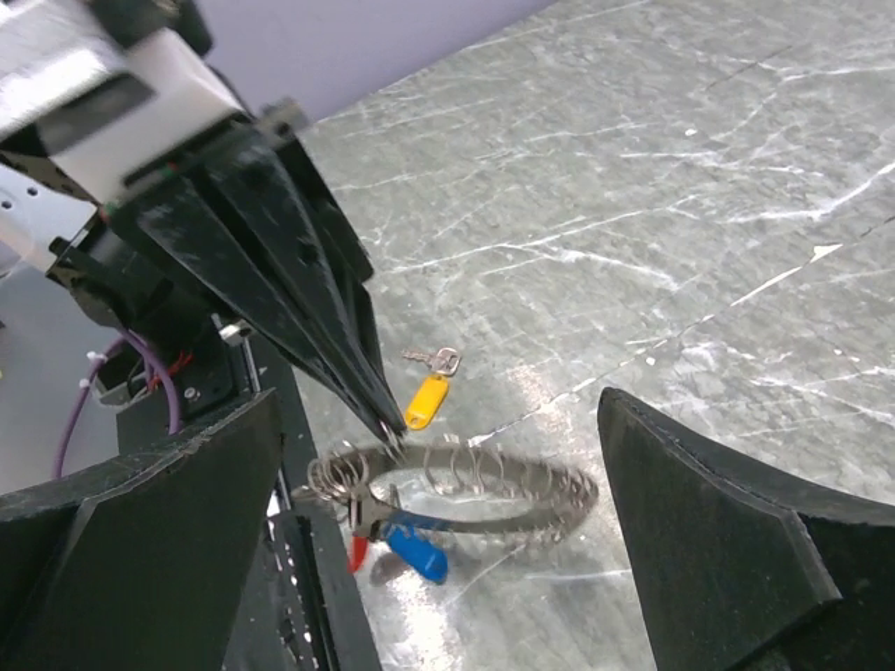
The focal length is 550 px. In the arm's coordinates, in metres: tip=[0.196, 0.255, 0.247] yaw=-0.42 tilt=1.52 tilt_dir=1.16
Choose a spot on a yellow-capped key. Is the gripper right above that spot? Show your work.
Yellow-capped key: pixel (434, 390)
Spot straight below the gripper: (549, 588)
Offset right in the picture ≈ -0.075 m
Offset up in the picture ≈ 0.145 m
Picture right, in the arm's axes = (cos(yaw), sin(yaw)) = (cos(-0.42), sin(-0.42)) = (0.913, -0.408)
Picture up, in the arm's axes = (-sin(yaw), cos(yaw)) = (0.408, 0.913)
Move = offset right × picture right + offset up × picture up = -0.075 × (0.913, -0.408) + 0.145 × (0.408, 0.913) = (-0.009, 0.163) m
Goal = tip + move = (0.196, 0.255) + (-0.009, 0.163) = (0.187, 0.418) m
Length of the move = √((-0.009)² + 0.163²) = 0.163 m
Lined up (within 0.02 m)? 0.163 ≥ 0.02, so no
